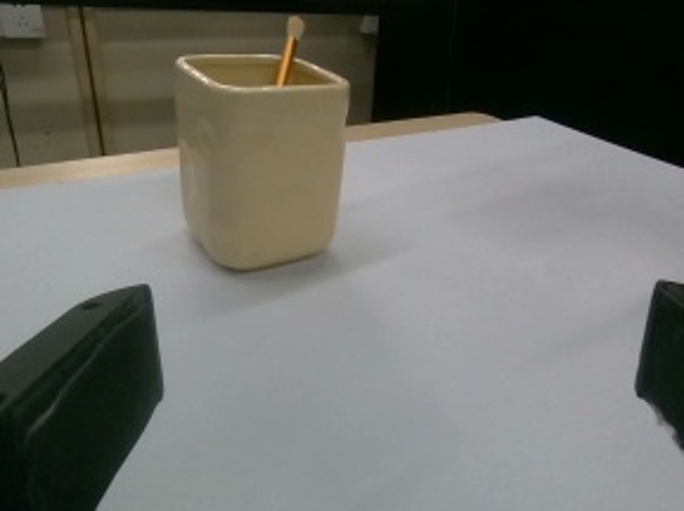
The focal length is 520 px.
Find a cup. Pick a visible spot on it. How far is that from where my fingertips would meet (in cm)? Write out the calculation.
Where the fingertips would meet: pixel (392, 303), depth ≈ 11.4 cm
Cup: pixel (261, 157), depth ≈ 26.9 cm
Ahead = object depth - fingertip depth = 26.9 - 11.4 = 15.5 cm
Right of the fingertips ≈ -5.6 cm
Down from the fingertips ≈ -6.6 cm
Total distance = √(ahead² + right² + down²) = √(15.5² + (-5.6)² + (-6.6)²) = 17.8 cm
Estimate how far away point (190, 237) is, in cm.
33.9
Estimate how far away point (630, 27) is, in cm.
101.7
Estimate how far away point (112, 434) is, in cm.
7.4
